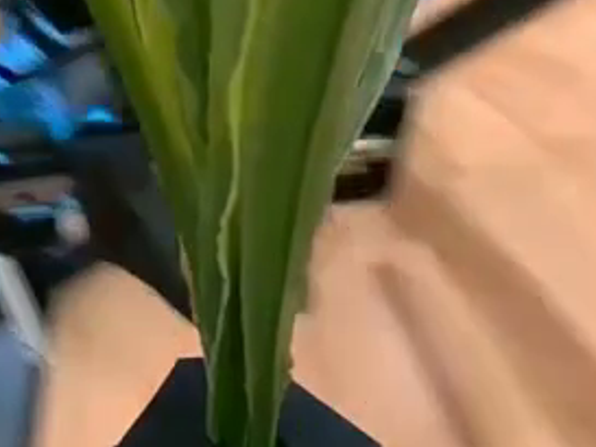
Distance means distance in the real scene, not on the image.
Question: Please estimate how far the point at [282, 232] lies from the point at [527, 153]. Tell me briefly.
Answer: Roughly 53.8cm in a straight line.

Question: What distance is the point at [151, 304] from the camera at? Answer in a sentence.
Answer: That's 67.3cm.

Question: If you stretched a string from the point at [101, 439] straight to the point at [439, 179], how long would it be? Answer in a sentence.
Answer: The distance is about 34.8cm.

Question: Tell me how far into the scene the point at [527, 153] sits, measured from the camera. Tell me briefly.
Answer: Around 58.4cm.

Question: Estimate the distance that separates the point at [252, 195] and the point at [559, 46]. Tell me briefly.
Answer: 66.0cm or so.

